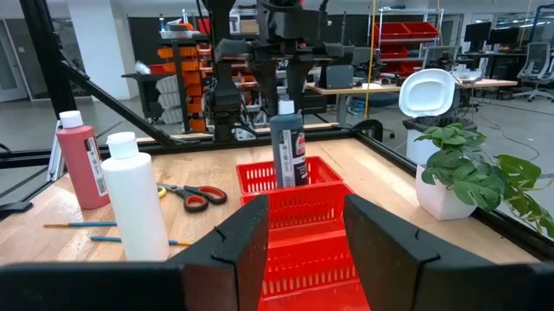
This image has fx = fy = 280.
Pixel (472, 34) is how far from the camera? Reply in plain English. 424.4 cm.
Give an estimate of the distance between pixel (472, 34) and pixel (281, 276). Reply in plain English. The distance is about 533.8 cm.
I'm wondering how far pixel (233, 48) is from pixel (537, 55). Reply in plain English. Somewhere around 606.3 cm.
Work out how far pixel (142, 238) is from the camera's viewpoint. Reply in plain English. Its depth is about 32.1 cm.
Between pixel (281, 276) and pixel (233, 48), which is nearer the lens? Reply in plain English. That would be pixel (281, 276).
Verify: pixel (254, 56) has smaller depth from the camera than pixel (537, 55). Yes.
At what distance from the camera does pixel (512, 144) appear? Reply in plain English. 293.3 cm, roughly.
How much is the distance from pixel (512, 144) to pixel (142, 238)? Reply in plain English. Close to 372.5 cm.
